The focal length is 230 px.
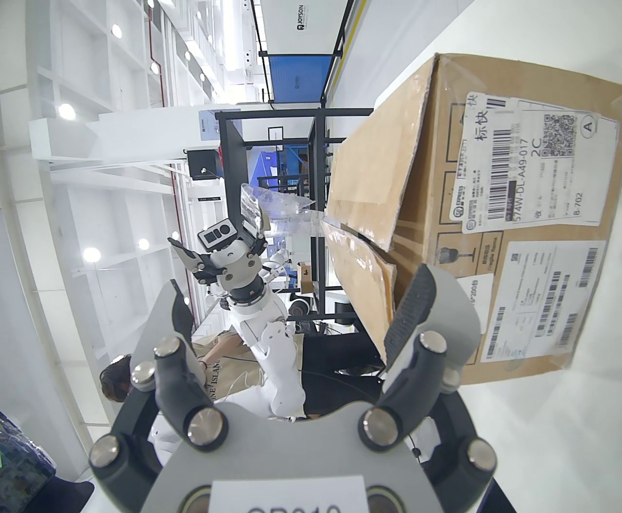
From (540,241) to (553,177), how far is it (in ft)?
0.149

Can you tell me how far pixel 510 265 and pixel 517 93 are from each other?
0.374 ft

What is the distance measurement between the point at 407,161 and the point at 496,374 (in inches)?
7.59

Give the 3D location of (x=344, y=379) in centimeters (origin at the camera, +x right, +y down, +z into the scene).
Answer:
(16.1, 50.4, 97.3)

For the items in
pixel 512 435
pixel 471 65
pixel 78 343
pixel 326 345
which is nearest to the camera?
pixel 471 65

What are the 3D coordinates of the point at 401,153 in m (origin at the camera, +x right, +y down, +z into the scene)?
(0.067, -0.073, 0.161)

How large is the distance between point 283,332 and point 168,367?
39.0 centimetres

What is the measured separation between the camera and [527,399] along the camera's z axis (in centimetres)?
24.1

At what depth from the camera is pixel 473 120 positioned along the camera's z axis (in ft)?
0.442

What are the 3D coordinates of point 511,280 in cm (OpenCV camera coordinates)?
(15.3, 1.7, 16.8)

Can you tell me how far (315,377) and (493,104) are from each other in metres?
0.997

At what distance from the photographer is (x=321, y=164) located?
0.847m

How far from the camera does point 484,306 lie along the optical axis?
0.173m

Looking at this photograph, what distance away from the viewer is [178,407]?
62 mm

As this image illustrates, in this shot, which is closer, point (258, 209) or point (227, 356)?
point (258, 209)

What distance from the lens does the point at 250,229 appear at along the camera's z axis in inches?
13.33

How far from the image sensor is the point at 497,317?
17.6cm

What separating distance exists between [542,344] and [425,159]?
0.188 m

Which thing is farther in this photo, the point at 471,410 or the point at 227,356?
the point at 227,356

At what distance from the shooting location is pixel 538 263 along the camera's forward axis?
0.165 metres

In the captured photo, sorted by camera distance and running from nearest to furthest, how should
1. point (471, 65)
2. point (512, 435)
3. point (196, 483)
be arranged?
point (196, 483), point (471, 65), point (512, 435)

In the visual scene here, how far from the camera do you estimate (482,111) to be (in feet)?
0.437

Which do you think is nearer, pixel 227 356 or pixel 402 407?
pixel 402 407
